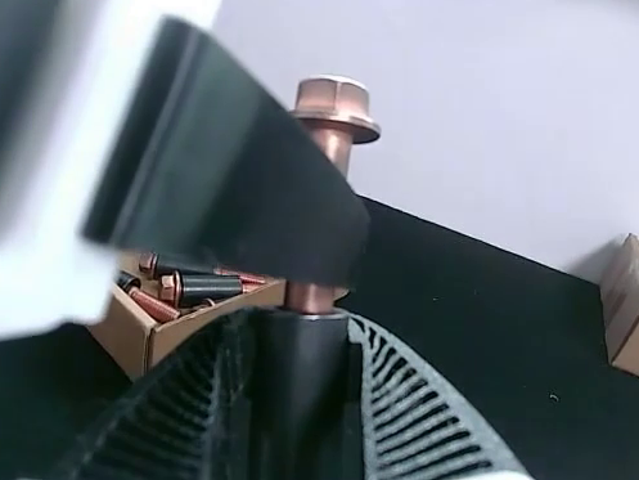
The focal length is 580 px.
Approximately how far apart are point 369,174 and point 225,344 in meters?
0.415

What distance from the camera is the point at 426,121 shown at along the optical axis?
0.479m

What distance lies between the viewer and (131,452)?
0.089 meters

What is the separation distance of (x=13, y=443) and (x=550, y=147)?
1.315 feet

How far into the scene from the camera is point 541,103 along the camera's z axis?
441 mm

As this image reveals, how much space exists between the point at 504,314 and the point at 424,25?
0.227 meters

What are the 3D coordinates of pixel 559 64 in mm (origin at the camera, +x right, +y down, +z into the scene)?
(175, -128, 426)

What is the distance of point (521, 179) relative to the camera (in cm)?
47.0

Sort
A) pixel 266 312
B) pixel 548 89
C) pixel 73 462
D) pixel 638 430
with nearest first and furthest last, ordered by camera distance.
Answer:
pixel 73 462
pixel 266 312
pixel 638 430
pixel 548 89

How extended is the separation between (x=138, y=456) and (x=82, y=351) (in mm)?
238

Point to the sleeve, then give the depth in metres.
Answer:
(295, 399), 0.115 metres

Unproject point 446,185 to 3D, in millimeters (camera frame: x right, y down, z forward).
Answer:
(108, -46, 495)

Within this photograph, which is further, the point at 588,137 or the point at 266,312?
the point at 588,137

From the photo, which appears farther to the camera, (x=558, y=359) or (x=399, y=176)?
(x=399, y=176)

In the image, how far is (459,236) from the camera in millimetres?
530

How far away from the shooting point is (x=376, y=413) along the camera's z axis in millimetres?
97

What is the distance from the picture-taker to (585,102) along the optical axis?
430mm

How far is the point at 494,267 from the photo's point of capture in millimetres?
491
